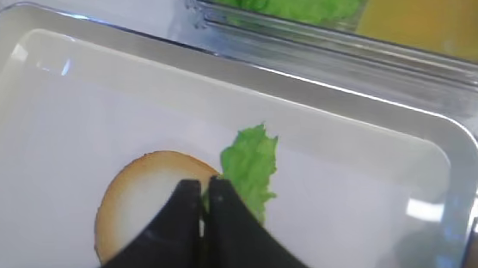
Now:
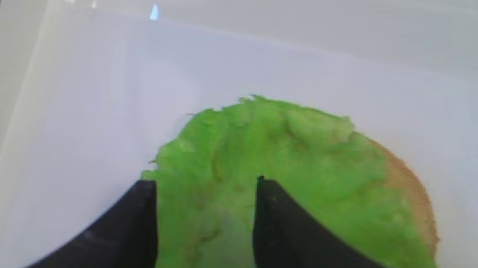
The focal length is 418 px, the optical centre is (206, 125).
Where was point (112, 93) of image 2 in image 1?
[51, 128]
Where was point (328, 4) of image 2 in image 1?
[195, 91]
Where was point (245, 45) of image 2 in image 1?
[146, 108]
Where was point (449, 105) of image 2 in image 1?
hidden
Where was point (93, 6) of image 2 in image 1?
[43, 68]
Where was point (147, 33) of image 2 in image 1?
[81, 92]
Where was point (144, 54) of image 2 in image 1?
[78, 105]
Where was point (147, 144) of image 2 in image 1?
[73, 164]
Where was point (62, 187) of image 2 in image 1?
[2, 192]
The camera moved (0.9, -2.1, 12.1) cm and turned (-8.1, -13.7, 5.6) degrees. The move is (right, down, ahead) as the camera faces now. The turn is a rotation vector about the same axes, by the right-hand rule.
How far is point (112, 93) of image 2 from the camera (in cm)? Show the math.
Same point in image 1: (51, 128)
Lens distortion: small
Corrected for the turn = (51, 128) rotated by (8.1, 13.7, -5.6) degrees = (155, 80)
Parallax in x = 155 - 112 = 43 px
Pixels from centre = 155 - 206 = -51 px
Depth = (focal length * move right - pixels from centre * move ahead) / parallax = (418 * 0.9 - (-51) * 12.1) / 43 = (376.2 - (-617.1)) / 43 = 993.3 / 43 = 23.1 cm
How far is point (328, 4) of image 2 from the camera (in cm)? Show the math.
Same point in image 1: (195, 91)
Lens distortion: small
Corrected for the turn = (195, 91) rotated by (8.1, 13.7, -5.6) degrees = (291, 25)
Parallax in x = 291 - 328 = -37 px
Pixels from centre = 291 - 206 = 85 px
Depth = (focal length * move right - pixels from centre * move ahead) / parallax = (418 * 0.9 - 85 * 12.1) / (-37) = (376.2 - 1028.5) / (-37) = -652.3 / (-37) = 17.6 cm
